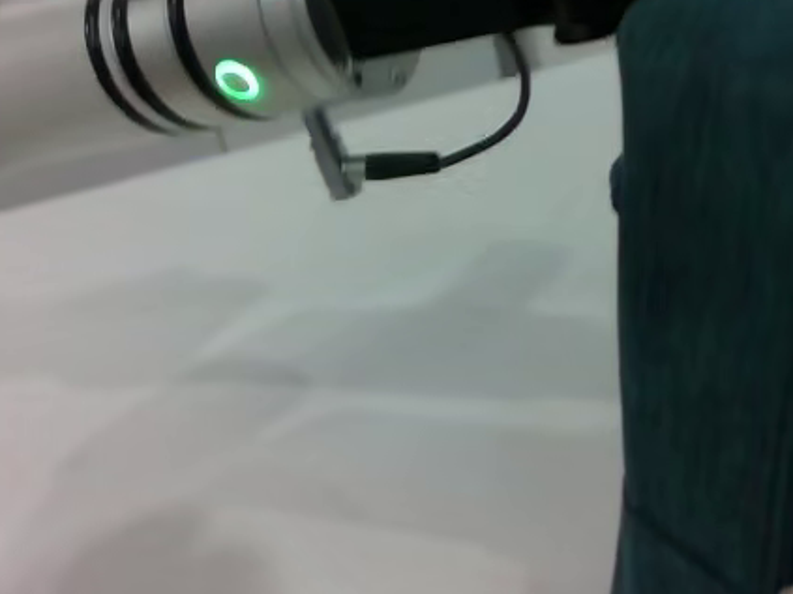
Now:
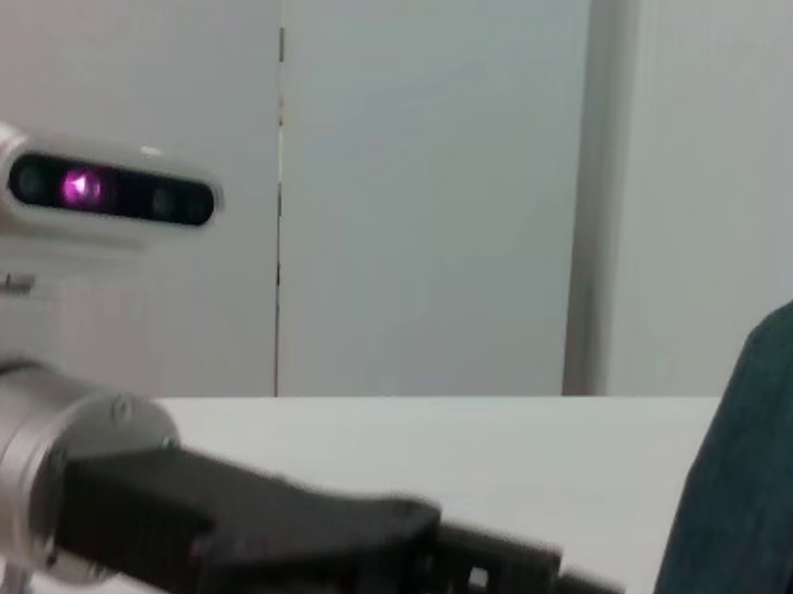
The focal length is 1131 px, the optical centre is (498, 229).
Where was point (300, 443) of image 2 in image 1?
[266, 169]
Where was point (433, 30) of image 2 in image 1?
out of view
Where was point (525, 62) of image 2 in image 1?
out of view
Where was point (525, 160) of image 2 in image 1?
out of view
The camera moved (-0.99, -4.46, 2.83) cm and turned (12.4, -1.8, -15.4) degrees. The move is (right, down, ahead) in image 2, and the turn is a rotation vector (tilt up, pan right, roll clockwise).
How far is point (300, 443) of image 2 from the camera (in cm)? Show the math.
In image 1: (266, 169)
Lens distortion: small
With the camera's turn undone = (266, 169) rotated by (-12.4, 1.8, 15.4) degrees = (293, 357)
Parallax in y = 357 - 443 = -86 px
Pixels from centre = 357 - 229 = 128 px
Depth = (focal length * move down - pixels from centre * move ahead) / parallax = (1131 * (-4.46) - 128 * 2.83) / (-86) = (-5044.26 - 362.24) / (-86) = -5406.5 / (-86) = 62.9 cm
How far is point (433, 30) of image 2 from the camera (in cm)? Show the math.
In image 1: out of view, so can't triangulate
Depth by eye ≈ 103.2 cm
